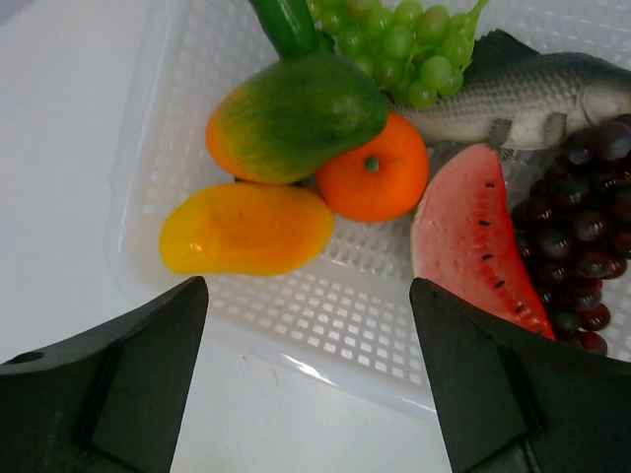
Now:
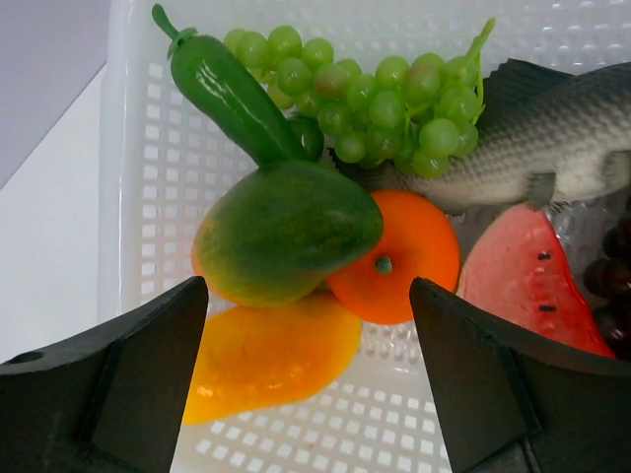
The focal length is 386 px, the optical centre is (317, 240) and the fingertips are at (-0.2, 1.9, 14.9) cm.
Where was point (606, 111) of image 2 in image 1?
[557, 82]
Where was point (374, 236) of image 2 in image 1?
[380, 125]
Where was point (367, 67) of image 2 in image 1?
[388, 4]
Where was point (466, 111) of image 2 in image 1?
[461, 55]
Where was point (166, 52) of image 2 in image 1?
out of view
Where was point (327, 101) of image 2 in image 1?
[350, 23]
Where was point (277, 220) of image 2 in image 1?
[311, 92]
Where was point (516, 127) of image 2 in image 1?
[491, 81]
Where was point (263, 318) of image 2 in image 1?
[260, 193]
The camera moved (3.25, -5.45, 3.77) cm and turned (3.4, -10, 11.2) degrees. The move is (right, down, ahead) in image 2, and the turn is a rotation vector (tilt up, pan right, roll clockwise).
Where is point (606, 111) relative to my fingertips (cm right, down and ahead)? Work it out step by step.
Match in image 1: (557, 82)
Lens distortion: small
With the camera's turn undone = (557, 82) rotated by (-3.4, 10, -11.2) degrees = (615, 35)
Parallax in y = 35 - 111 = -76 px
Pixels from centre = 35 - 240 = -205 px
Depth = (focal length × move down - pixels from centre × move ahead) / parallax = (386 × (-5.45) - (-205) × 3.77) / (-76) = (-2103.7 - (-772.85)) / (-76) = -1330.85 / (-76) = 17.5 cm
Right of the camera ≈ 13.3 cm
Down from the camera ≈ -5.9 cm
From the fingertips = (right, down, depth) - fingertips = (13.3, -5.9, 17.5) - (-0.2, 1.9, 14.9) = (13.5, -7.8, 2.6) cm
If I closed now, would that point be between the fingertips? no
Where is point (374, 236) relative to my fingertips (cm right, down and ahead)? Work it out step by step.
Match in image 1: (380, 125)
Lens distortion: small
With the camera's turn undone = (380, 125) rotated by (-3.4, 10, -11.2) degrees = (427, 129)
Parallax in y = 129 - 236 = -107 px
Pixels from centre = 129 - 240 = -111 px
Depth = (focal length × move down - pixels from centre × move ahead) / parallax = (386 × (-5.45) - (-111) × 3.77) / (-107) = (-2103.7 - (-418.47)) / (-107) = -1685.23 / (-107) = 15.7 cm
Right of the camera = (x - centre x) × depth / focal length = (374 - 317) × 15.7 / 386 = 2.3 cm
Down from the camera = (y - centre y) × depth / focal length = (236 - 240) × 15.7 / 386 = -0.2 cm
From the fingertips = (right, down, depth) - fingertips = (2.3, -0.2, 15.7) - (-0.2, 1.9, 14.9) = (2.5, -2.1, 0.8) cm
If I closed now, would that point be between the fingertips? no
